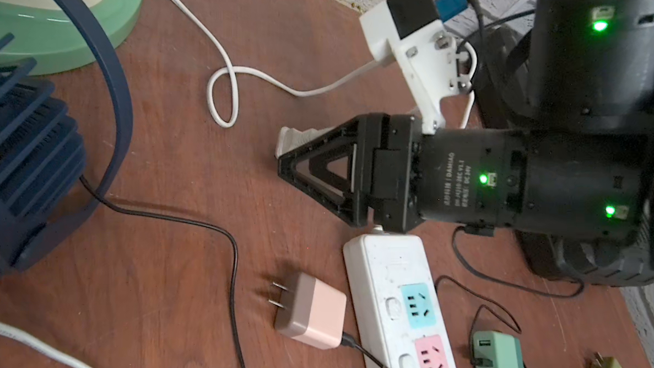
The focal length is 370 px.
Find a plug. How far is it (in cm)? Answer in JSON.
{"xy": [311, 312], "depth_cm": 25.9}
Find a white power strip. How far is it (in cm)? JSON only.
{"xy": [392, 286], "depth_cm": 30.6}
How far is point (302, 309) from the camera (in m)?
0.257
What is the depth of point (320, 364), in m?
0.280
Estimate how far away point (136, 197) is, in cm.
24.9
